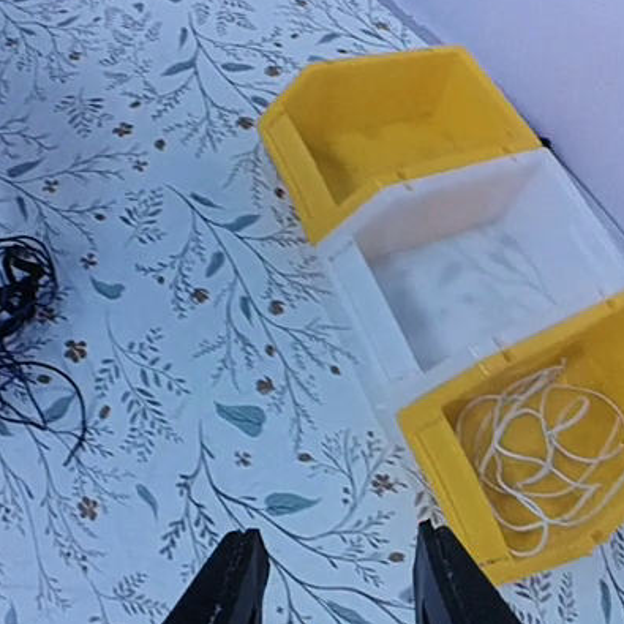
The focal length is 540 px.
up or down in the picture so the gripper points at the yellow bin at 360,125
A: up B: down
A
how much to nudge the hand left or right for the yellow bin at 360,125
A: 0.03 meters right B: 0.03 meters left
A
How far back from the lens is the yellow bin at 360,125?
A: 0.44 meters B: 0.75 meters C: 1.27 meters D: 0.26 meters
A
